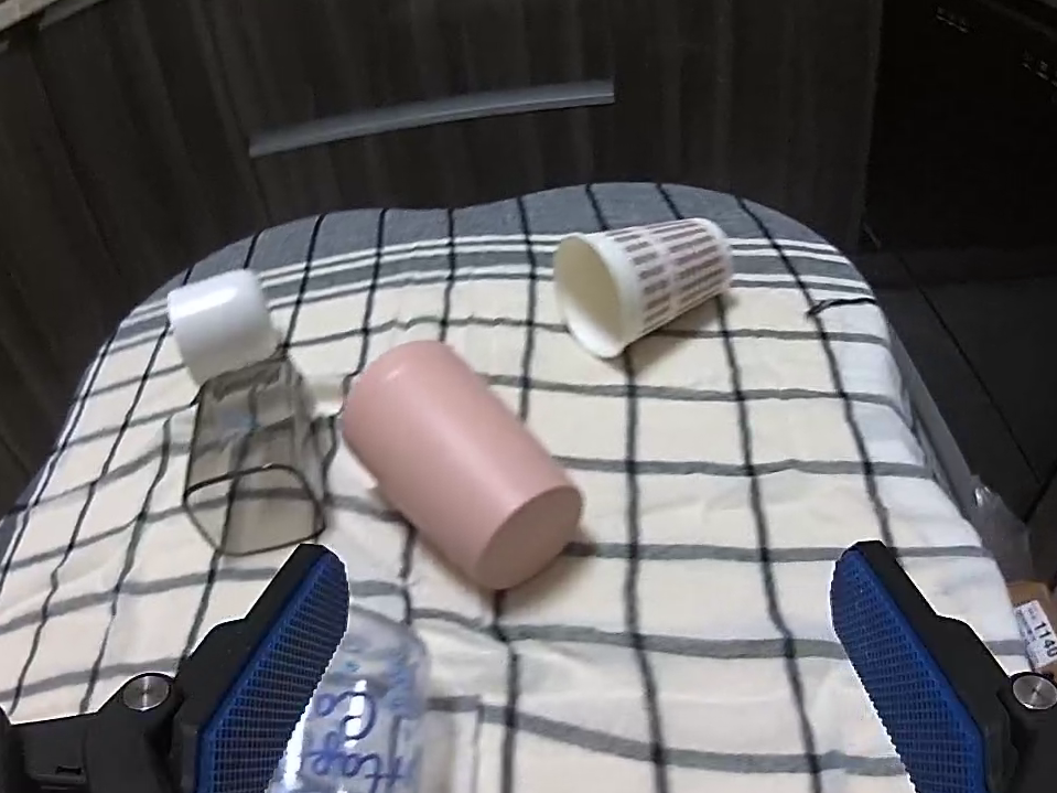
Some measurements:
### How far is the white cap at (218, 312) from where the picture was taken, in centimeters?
38.9 cm

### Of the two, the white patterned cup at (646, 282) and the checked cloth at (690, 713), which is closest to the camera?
the checked cloth

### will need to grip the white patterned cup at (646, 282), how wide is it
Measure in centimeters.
6.1 cm

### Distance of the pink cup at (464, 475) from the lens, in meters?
0.272 m

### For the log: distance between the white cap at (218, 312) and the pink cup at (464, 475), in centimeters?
23.3 cm

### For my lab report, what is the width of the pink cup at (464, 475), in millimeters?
68 mm

